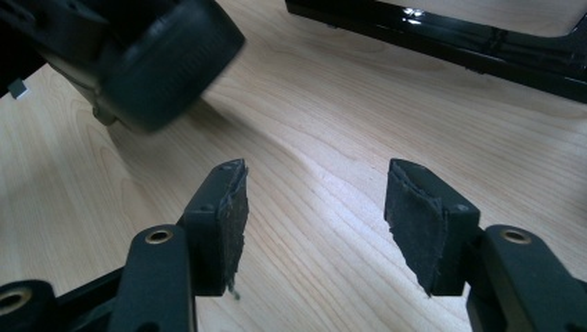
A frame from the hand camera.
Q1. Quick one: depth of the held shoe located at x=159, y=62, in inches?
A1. 5.3 in

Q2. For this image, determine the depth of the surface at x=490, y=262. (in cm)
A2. 6.3 cm

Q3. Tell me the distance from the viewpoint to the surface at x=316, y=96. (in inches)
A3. 9.3 in

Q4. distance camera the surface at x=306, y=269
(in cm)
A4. 17.0 cm

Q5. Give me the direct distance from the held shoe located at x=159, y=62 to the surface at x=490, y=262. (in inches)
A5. 5.5 in

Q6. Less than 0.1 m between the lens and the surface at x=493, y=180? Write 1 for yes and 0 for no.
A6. 0

